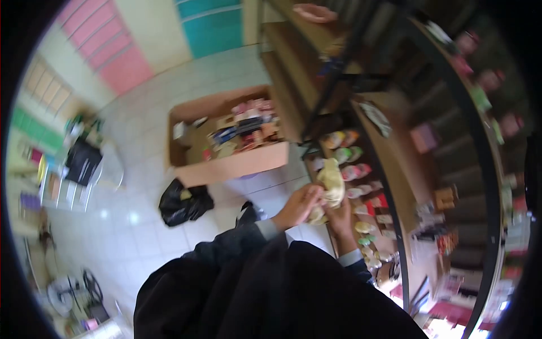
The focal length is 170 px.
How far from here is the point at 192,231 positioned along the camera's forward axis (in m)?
1.200

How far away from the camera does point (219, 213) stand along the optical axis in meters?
1.274

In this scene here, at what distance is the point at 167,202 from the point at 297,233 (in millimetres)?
1057

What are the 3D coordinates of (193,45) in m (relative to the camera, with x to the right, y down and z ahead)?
(-0.859, -1.419, 1.349)

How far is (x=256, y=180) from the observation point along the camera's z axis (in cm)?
130.6

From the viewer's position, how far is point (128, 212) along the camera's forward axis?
1147mm

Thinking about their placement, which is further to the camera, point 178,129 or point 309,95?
point 309,95

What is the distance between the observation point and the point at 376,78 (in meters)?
0.571

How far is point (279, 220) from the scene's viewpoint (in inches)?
13.69

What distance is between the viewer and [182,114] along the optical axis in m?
0.776

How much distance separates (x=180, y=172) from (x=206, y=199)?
57.6 cm

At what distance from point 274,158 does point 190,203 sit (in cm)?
80.3

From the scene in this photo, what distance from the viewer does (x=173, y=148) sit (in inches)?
28.87

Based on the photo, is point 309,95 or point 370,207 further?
point 309,95

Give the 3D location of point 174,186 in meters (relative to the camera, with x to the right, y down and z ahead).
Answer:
(-0.754, 0.082, 1.194)

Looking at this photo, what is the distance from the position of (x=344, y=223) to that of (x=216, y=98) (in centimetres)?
78.7

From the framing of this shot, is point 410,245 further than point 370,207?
No

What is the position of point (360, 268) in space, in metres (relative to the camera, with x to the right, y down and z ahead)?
(0.212, 0.221, 0.332)

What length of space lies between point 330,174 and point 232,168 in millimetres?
539

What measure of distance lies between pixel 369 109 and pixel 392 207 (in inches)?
15.02

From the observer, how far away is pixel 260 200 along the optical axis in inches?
51.84
